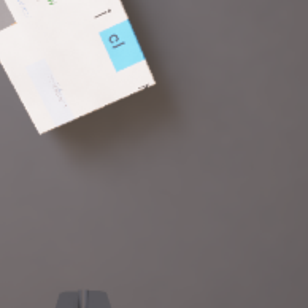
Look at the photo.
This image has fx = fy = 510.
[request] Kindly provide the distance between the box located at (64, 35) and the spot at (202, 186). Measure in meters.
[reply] My estimate is 0.162 metres.
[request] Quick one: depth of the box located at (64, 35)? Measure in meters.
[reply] The box located at (64, 35) sits about 0.321 metres away.
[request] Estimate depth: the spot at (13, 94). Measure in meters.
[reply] The depth is 0.355 metres.
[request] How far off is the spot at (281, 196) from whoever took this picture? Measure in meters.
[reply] The camera is 0.420 metres from the spot at (281, 196).
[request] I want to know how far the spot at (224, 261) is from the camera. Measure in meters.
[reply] Somewhere near 0.440 metres.
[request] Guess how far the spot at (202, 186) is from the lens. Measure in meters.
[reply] Around 0.407 metres.
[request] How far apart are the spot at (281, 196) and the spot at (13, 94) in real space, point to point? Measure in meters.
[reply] approx 0.222 metres
